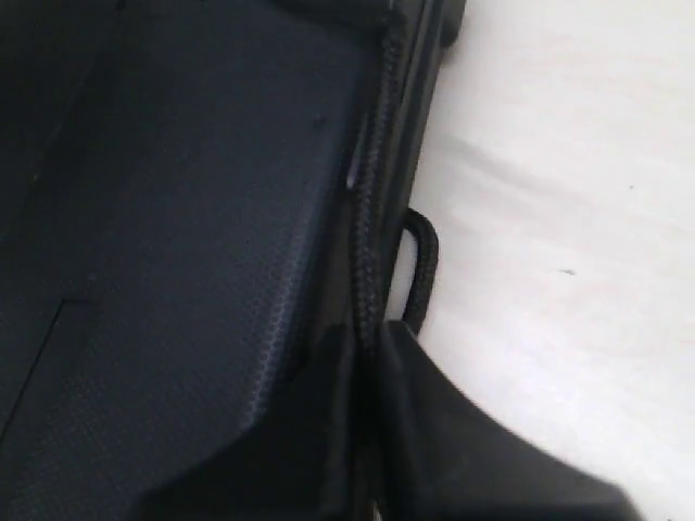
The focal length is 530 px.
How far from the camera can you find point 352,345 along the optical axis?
104mm

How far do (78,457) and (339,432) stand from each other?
8.8 cm

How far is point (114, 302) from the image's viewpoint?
144 millimetres

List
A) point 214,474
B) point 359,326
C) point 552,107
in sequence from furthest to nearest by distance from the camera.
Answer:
1. point 552,107
2. point 359,326
3. point 214,474

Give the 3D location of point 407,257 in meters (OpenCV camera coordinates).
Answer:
(0.021, 0.006, 0.179)

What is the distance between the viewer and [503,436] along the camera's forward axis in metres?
0.071

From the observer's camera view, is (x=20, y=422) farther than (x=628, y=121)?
No

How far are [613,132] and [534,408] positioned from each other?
0.093 meters

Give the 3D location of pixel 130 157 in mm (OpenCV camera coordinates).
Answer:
(-66, -25, 165)

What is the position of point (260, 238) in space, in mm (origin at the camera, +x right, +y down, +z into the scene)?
(-22, 0, 138)

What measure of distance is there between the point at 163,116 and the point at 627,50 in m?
0.159

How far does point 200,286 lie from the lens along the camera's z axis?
0.137 m

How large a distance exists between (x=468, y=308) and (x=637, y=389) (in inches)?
1.91

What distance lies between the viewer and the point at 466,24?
0.221 meters

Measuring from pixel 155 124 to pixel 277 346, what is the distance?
0.086m

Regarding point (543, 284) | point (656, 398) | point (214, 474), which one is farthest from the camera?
point (543, 284)

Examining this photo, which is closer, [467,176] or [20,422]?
[20,422]

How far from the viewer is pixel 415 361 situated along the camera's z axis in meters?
0.096

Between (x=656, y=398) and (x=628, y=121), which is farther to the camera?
(x=628, y=121)

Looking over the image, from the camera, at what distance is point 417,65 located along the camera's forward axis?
0.553 feet

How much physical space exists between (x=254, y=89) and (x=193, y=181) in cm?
3.3

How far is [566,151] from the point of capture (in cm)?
17.8

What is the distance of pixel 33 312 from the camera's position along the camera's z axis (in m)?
0.152
